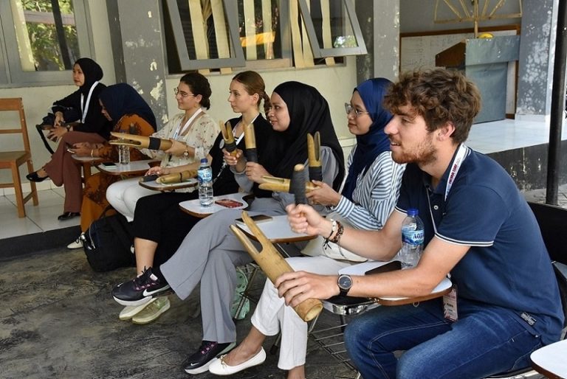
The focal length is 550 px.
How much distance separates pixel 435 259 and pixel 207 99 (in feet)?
7.77

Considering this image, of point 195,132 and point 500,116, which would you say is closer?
point 195,132

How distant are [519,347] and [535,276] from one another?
204mm

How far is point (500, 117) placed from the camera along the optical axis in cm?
828

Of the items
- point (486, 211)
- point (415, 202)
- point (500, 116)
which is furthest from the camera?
point (500, 116)

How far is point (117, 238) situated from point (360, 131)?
1866 millimetres

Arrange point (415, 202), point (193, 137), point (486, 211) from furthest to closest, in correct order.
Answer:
point (193, 137)
point (415, 202)
point (486, 211)

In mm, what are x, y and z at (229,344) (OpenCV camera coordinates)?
(-234, 679, 2424)

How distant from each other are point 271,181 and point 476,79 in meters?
6.74

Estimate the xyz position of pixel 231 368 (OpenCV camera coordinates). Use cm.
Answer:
(-21, 72, 224)

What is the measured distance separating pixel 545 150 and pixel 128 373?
16.1 feet

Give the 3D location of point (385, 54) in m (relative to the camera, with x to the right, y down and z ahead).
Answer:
(1.13, -1.49, 6.15)

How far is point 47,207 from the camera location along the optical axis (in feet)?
15.7

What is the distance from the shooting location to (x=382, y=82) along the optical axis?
2.38 meters

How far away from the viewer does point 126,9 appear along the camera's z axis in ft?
15.4

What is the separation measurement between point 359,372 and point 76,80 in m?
3.51

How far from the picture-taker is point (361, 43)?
6059 mm

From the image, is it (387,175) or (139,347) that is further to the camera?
(139,347)

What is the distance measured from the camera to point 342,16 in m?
6.13

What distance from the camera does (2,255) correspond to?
3977mm

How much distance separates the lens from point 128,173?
11.2 ft

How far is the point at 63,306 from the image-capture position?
124 inches

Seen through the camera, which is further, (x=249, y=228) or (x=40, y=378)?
(x=40, y=378)
